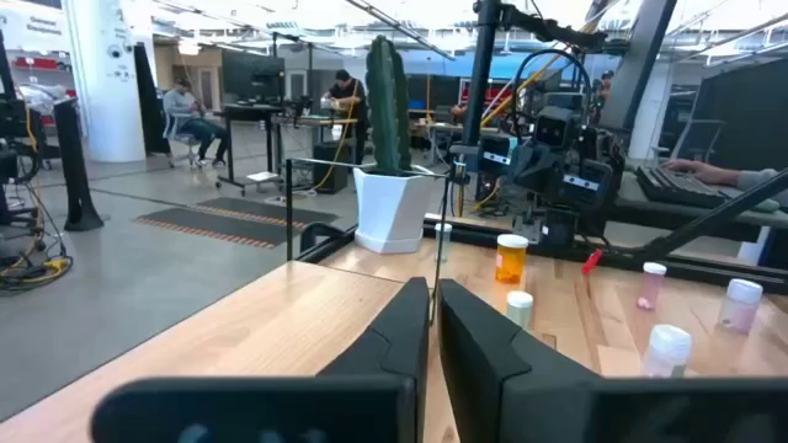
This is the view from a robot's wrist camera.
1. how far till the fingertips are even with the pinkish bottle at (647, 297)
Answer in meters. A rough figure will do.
About 0.30 meters.
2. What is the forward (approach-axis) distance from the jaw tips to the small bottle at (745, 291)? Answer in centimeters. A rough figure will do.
About 25 centimeters.
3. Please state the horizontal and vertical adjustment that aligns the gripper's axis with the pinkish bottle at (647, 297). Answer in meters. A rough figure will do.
Right: 0.27 meters; down: 0.17 meters.
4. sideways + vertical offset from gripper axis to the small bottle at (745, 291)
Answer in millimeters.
Right: 332 millimeters; down: 138 millimeters.
